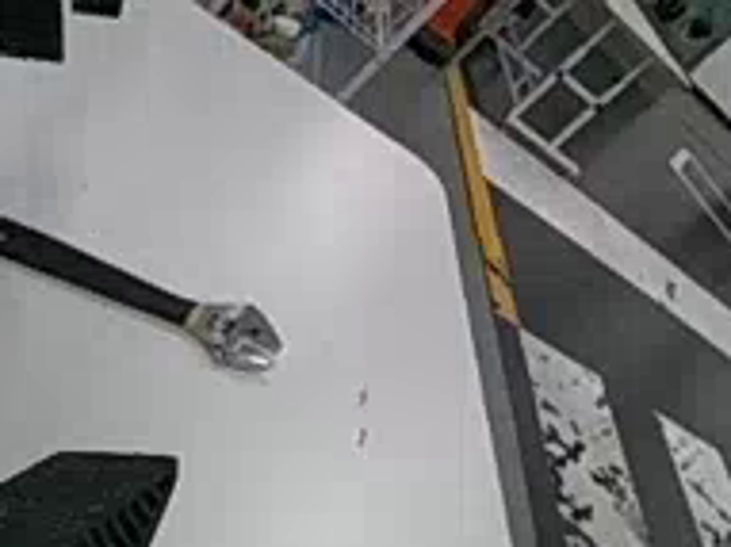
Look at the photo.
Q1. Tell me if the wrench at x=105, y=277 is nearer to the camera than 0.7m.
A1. Yes

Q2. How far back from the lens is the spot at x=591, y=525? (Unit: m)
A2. 2.15

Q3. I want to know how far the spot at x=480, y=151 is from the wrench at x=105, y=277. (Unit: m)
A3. 2.86

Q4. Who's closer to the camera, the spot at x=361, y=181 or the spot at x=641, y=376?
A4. spot at x=361, y=181

